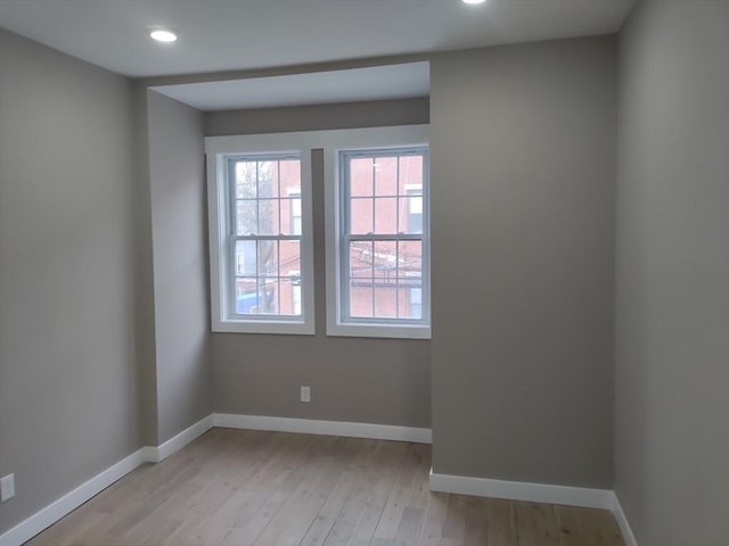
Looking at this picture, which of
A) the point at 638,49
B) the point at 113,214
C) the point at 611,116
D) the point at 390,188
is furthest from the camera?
the point at 390,188

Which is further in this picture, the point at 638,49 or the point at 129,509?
the point at 129,509

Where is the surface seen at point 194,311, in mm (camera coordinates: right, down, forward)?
(-1278, 286, 3920)

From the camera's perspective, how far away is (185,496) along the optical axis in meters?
3.04

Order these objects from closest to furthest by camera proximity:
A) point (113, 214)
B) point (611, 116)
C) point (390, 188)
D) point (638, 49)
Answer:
point (638, 49) < point (611, 116) < point (113, 214) < point (390, 188)

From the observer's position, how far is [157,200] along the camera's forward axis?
3490 mm

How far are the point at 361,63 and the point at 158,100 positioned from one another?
1.44 metres

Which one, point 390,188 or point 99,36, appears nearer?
point 99,36

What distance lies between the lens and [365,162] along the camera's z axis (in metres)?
3.90

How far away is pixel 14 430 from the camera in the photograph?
2.57 metres

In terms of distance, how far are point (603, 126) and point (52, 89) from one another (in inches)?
116

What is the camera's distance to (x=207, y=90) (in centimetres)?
345

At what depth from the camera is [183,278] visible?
378cm

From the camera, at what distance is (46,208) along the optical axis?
2758 mm

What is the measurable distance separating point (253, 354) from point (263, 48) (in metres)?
2.26

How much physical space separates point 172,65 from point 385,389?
257 centimetres

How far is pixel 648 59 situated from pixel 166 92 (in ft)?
9.35

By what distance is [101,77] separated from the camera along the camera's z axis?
10.3ft

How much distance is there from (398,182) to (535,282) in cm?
140

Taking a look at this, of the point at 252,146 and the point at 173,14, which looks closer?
the point at 173,14

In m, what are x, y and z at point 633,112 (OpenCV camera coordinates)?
(1.23, -0.74, 2.39)

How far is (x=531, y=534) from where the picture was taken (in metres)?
2.61

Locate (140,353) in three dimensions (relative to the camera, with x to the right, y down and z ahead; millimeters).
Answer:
(-1491, 535, 3479)
